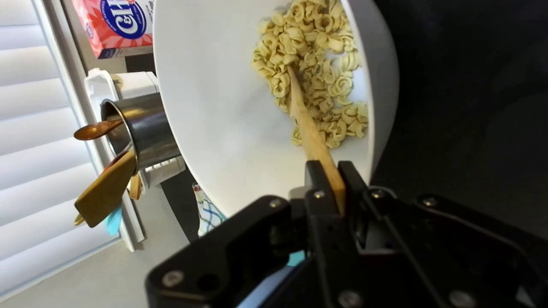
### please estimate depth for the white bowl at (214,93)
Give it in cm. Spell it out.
forty centimetres

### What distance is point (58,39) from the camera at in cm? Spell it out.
eighty centimetres

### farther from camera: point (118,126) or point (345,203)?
point (118,126)

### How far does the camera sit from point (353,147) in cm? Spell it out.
thirty-six centimetres

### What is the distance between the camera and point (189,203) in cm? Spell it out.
eighty-four centimetres

